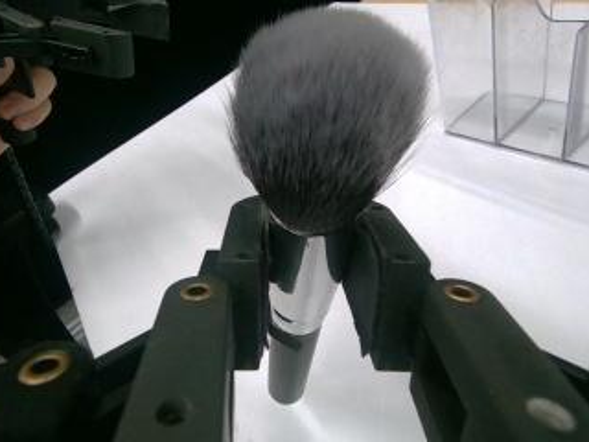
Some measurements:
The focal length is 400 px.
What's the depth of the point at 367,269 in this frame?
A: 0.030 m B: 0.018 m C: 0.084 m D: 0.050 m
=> C
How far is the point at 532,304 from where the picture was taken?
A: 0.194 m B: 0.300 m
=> A
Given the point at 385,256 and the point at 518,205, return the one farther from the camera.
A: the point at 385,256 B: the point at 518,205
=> B
